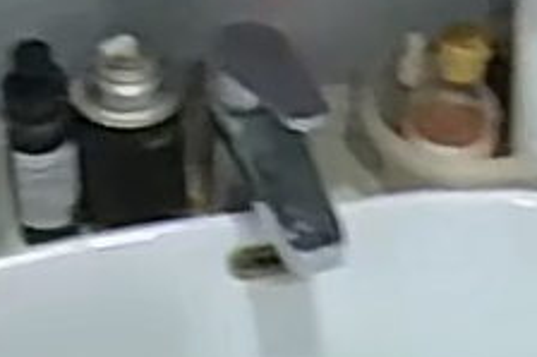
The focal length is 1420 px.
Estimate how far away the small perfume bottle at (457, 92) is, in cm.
85.0
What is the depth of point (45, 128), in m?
0.795
